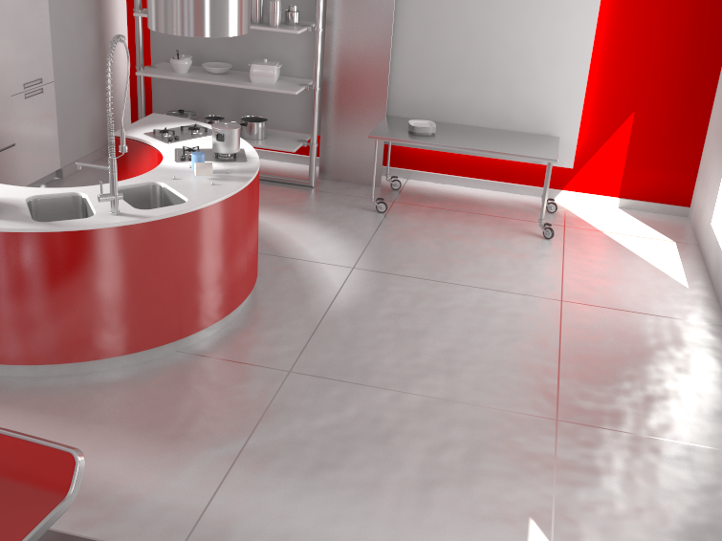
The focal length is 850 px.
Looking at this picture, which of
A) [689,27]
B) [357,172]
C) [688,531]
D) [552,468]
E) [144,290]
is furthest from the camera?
[357,172]

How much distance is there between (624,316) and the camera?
18.8 ft

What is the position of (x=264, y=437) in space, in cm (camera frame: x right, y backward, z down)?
(-48, -428, 83)

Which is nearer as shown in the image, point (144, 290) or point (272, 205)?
point (144, 290)

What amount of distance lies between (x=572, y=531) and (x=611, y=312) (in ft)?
7.61

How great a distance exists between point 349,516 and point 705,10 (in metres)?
5.39

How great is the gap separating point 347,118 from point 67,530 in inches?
191

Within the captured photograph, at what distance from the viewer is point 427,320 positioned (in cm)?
551

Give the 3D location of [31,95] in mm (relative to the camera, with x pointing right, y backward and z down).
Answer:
(-2678, -6893, -1426)

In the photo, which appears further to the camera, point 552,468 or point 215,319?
point 215,319

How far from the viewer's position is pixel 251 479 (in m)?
3.98

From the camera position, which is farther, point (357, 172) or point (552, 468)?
point (357, 172)

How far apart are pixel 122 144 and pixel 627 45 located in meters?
4.67

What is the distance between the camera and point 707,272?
651 cm

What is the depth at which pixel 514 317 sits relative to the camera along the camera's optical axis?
5626 mm

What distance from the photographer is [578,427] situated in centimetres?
452

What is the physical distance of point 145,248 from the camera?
179 inches

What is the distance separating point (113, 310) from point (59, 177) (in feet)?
11.1

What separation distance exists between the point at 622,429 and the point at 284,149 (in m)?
4.00

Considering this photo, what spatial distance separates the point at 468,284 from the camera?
6053 mm

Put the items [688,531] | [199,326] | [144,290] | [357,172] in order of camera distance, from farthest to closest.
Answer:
[357,172] > [199,326] > [144,290] > [688,531]

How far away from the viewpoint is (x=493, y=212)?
7.43 m

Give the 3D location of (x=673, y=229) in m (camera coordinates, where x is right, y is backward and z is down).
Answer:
(2.73, -7.33, -0.35)
